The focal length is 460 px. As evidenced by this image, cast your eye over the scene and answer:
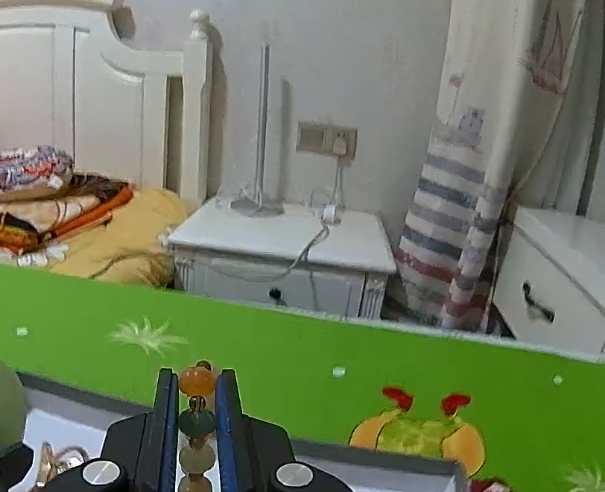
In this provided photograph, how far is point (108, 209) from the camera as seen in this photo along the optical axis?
1.133m

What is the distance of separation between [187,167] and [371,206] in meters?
0.562

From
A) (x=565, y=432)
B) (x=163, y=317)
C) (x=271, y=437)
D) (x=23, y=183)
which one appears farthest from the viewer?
(x=23, y=183)

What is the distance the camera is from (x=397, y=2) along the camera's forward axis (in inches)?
46.51

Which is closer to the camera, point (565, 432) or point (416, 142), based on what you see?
point (565, 432)

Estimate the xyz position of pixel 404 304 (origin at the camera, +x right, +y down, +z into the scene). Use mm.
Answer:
(252, 137, 1102)

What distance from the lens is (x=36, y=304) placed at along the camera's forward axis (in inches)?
15.05

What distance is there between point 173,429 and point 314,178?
129.4cm

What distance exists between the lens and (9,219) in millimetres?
884

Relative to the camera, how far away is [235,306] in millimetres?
431

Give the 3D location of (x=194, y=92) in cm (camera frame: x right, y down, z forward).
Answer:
(-29.1, -44.1, 124.2)

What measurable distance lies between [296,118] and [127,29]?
1.939 feet

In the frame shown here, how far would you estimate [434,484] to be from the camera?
23.8 centimetres

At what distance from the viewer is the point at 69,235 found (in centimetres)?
98.6

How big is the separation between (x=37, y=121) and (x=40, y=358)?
4.247 feet

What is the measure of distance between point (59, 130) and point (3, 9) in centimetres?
49.6

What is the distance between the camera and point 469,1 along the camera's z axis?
93.0cm

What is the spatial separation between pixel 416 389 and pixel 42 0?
4.894 feet

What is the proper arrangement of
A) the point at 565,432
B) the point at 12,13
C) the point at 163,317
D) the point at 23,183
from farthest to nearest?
1. the point at 12,13
2. the point at 23,183
3. the point at 163,317
4. the point at 565,432

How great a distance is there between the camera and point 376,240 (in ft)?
3.792

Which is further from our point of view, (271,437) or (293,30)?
(293,30)

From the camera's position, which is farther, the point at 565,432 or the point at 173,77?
the point at 173,77

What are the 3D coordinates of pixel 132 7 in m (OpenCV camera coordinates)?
(-0.478, -0.748, 1.212)
